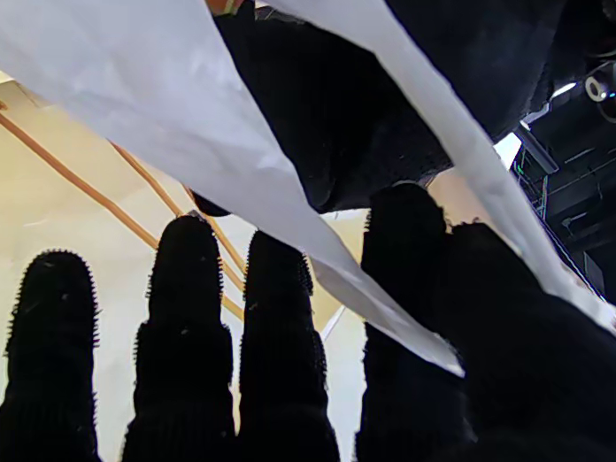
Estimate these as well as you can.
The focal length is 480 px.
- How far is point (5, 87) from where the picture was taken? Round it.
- 51 cm
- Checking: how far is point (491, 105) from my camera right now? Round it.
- 14 cm
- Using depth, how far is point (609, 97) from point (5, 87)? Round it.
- 56 cm
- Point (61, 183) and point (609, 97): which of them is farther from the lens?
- point (61, 183)
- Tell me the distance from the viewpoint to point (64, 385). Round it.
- 9 cm
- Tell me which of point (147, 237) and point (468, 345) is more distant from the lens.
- point (147, 237)
